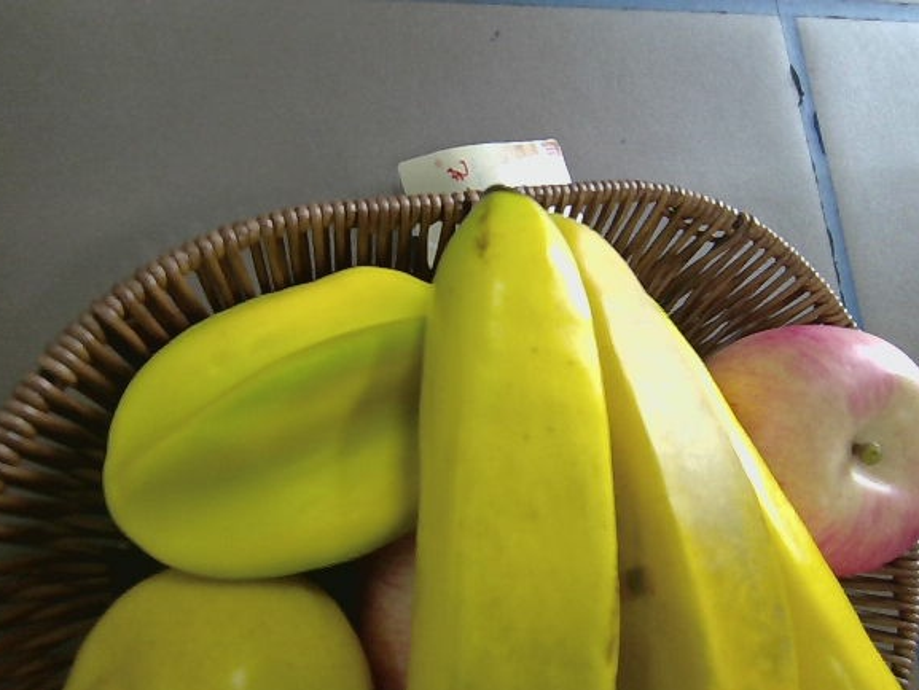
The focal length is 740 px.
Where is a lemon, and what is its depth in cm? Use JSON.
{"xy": [196, 671], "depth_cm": 14.7}
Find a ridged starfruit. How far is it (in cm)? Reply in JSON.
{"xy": [262, 477], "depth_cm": 15.8}
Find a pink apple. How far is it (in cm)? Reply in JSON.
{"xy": [836, 448], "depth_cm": 21.2}
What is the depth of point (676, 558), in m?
0.149
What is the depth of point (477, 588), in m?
0.131
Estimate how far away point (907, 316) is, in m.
0.351
